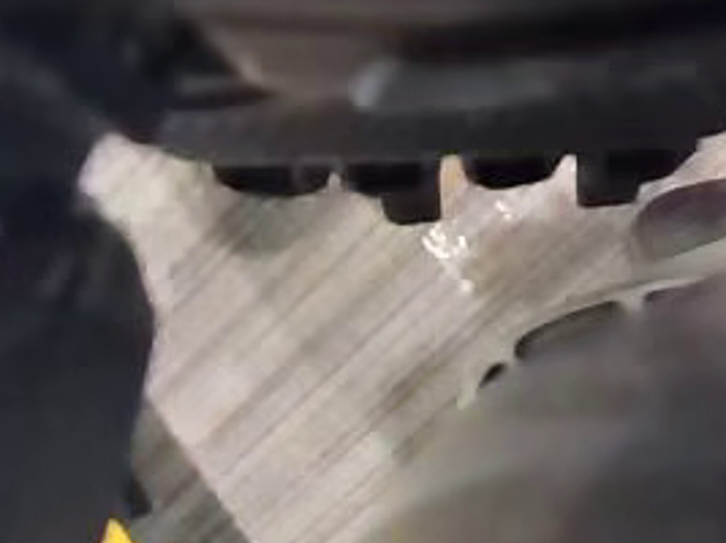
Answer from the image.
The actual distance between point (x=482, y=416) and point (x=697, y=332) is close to three centimetres.
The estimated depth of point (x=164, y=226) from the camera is sixty-eight centimetres.
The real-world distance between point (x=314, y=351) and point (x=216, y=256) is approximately eleven centimetres.
